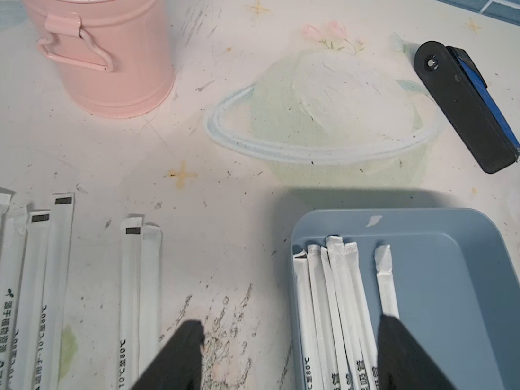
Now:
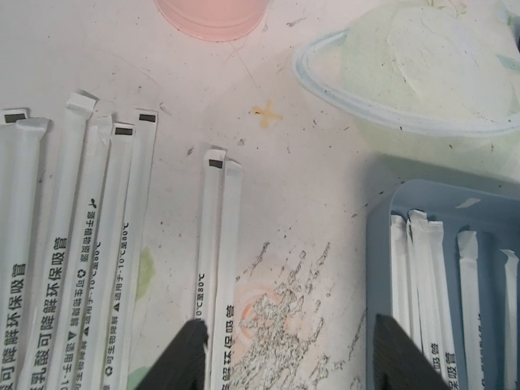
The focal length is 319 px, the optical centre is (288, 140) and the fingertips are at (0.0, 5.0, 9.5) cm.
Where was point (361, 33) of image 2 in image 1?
[267, 85]
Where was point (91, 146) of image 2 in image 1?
[7, 239]
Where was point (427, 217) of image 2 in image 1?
[342, 241]
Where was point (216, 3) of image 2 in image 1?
[117, 87]
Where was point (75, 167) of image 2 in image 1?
out of view
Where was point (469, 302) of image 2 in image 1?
[389, 313]
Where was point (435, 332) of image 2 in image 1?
[359, 348]
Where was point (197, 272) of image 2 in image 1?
[119, 339]
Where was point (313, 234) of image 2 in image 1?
[235, 278]
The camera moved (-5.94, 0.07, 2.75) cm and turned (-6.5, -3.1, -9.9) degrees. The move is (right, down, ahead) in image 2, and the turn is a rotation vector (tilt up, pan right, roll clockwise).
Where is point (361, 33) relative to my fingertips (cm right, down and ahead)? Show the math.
In image 1: (267, 85)
Lens distortion: small
Corrected for the turn = (267, 85) rotated by (6.5, 3.1, 9.9) degrees = (297, 46)
Disparity in x = 297 - 361 = -64 px
Pixels from centre = 297 - 288 = 9 px
Depth = (focal length * move right - pixels from centre * move ahead) / disparity = (319 * (-5.94) - 9 * 2.75) / (-64) = (-1894.86 - 24.75) / (-64) = -1919.61 / (-64) = 30.0 cm
Right of the camera ~ 6.8 cm
Down from the camera ~ -9.5 cm
From the fingertips = (right, down, depth) - fingertips = (6.8, -9.5, 30.0) - (0.0, 5.0, 9.5) = (6.8, -14.5, 20.5) cm
Would the fingertips close on that exact spot? no
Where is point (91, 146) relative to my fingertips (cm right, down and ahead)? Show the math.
In image 1: (7, 239)
Lens distortion: small
Corrected for the turn = (7, 239) rotated by (6.5, 3.1, 9.9) degrees = (32, 153)
Disparity in x = 32 - 91 = -59 px
Pixels from centre = 32 - 288 = -256 px
Depth = (focal length * move right - pixels from centre * move ahead) / disparity = (319 * (-5.94) - (-256) * 2.75) / (-59) = (-1894.86 - (-704)) / (-59) = -1190.86 / (-59) = 20.2 cm
Right of the camera = (x - centre x) * depth / focal length = (91 - 288) * 20.2 / 319 = -12.5 cm
Down from the camera = (y - centre y) * depth / focal length = (146 - 140) * 20.2 / 319 = 0.4 cm
From the fingertips = (right, down, depth) - fingertips = (-12.5, 0.4, 20.2) - (0.0, 5.0, 9.5) = (-12.5, -4.6, 10.7) cm
Would the fingertips close on that exact spot? no
